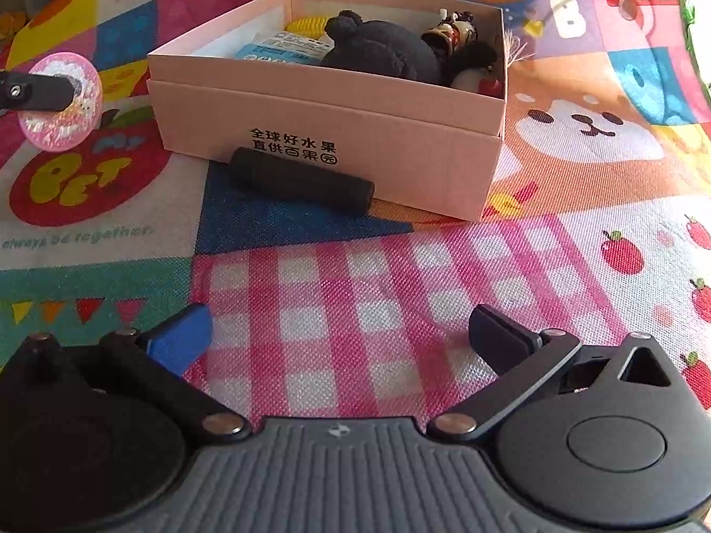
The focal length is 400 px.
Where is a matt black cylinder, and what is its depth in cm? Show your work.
Pixel: (302, 181)
Edges: (294, 202), (304, 162)
Size in pixels = √((304 - 294)² + (202 - 162)²) = 41 px
True size ≈ 2.1 cm
Depth = focal length · true size / size in pixels = 400 · 2.1 / 41 = 20.5 cm
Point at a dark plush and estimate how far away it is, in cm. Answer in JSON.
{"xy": [381, 48], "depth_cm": 19.9}
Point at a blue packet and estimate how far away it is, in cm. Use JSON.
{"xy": [275, 48], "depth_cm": 24.6}
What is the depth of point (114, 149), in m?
0.25
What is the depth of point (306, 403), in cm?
12.8
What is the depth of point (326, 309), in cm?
15.7
